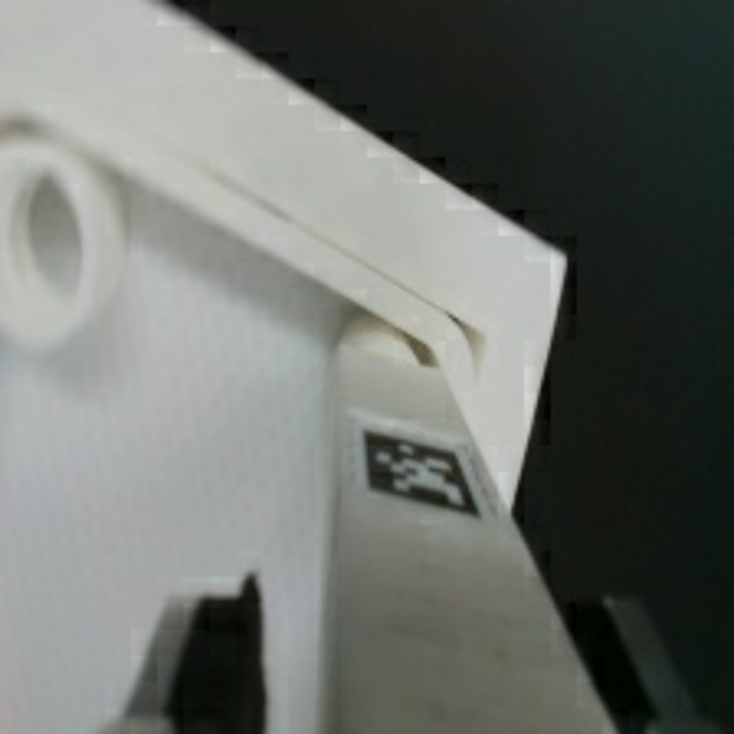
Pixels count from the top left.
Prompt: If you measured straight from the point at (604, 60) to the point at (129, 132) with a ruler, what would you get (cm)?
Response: 15.8 centimeters

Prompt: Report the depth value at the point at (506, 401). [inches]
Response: 6.6 inches

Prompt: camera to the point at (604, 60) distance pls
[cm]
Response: 18.5 centimeters

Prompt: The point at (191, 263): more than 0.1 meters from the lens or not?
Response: yes

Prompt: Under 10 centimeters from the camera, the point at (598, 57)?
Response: no

